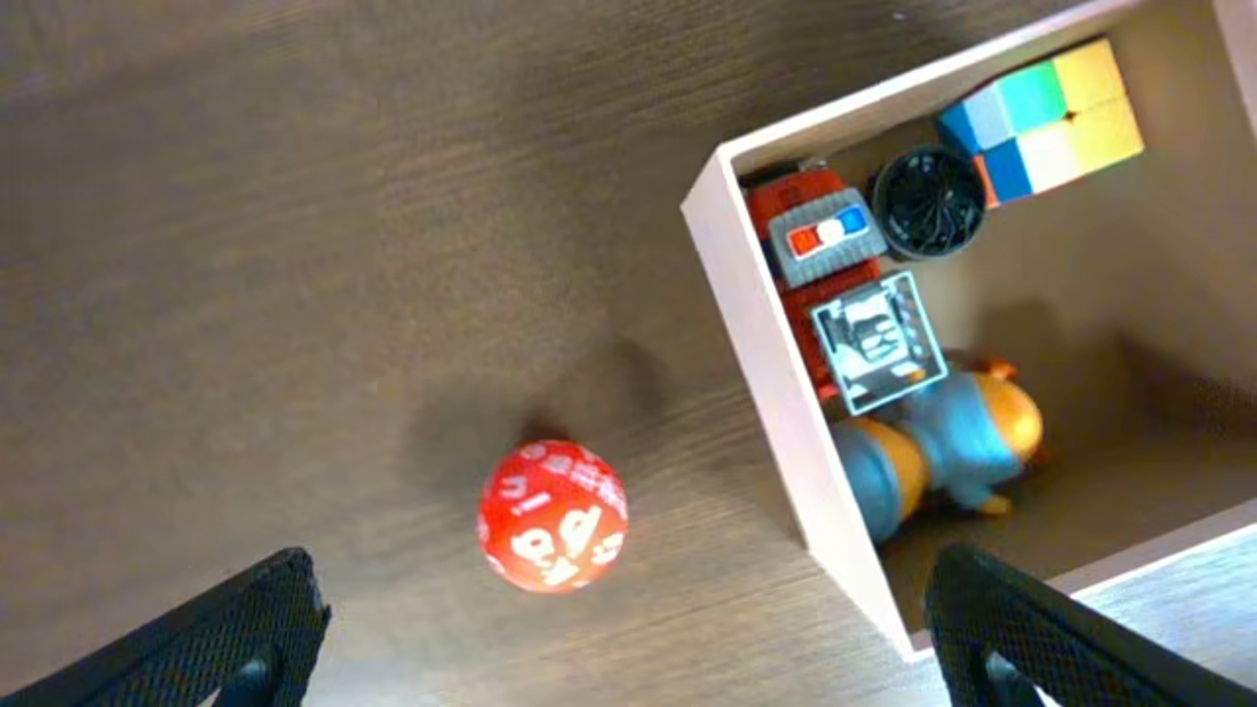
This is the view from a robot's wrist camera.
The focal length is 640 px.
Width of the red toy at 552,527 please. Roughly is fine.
0.06 m.

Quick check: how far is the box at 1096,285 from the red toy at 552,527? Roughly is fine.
0.29 m.

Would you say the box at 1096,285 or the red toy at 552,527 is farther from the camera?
The box.

